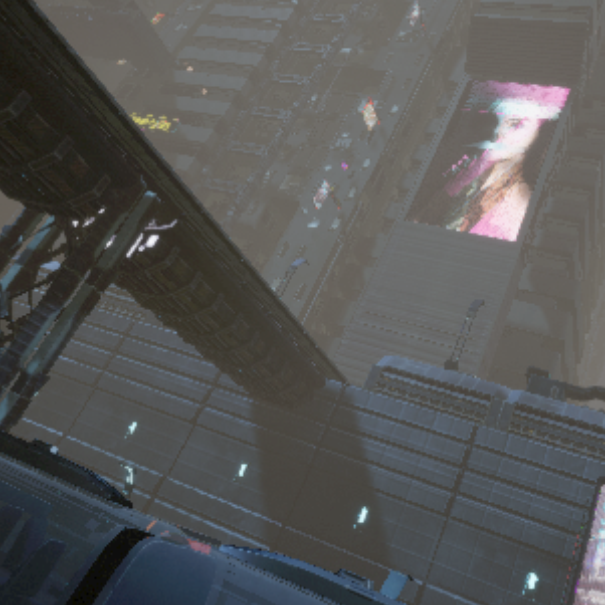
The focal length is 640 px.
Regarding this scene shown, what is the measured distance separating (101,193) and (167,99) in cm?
4550

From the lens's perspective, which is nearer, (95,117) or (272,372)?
(95,117)

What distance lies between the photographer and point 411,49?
55606mm

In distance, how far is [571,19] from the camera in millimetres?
44604

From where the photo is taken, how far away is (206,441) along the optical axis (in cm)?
2933

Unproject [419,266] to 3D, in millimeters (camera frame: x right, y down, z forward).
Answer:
(7990, -2469, 42500)

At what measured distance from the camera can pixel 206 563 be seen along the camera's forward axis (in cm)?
972

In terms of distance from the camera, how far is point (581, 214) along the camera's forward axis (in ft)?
141

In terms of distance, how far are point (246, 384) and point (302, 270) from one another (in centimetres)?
2170

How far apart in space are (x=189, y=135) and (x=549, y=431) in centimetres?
4106

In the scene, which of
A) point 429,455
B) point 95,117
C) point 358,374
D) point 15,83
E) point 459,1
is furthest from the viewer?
point 459,1

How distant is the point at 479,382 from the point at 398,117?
3172 centimetres

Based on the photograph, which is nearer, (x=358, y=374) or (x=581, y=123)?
(x=358, y=374)

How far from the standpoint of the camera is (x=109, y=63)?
76257 mm

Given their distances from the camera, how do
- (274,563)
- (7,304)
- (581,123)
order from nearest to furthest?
(274,563) → (7,304) → (581,123)

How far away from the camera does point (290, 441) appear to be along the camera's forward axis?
27521 mm

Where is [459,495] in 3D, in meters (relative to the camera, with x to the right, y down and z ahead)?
(6.00, 7.25, 23.93)

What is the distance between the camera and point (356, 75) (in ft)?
190

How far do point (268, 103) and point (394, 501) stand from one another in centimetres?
4289

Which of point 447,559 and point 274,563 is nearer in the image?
point 274,563

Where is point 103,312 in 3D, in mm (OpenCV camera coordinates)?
(-9632, 404, 35036)

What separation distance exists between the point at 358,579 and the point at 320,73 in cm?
5272

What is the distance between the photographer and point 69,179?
52.9ft
